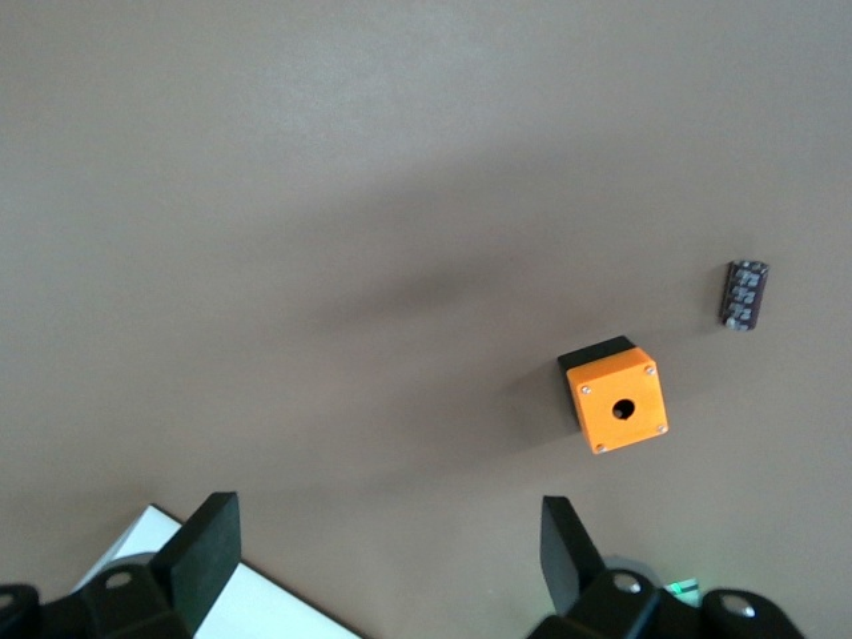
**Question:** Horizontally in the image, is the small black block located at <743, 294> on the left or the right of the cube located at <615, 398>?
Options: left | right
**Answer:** right

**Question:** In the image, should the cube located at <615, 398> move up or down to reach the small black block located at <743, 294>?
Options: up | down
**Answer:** up

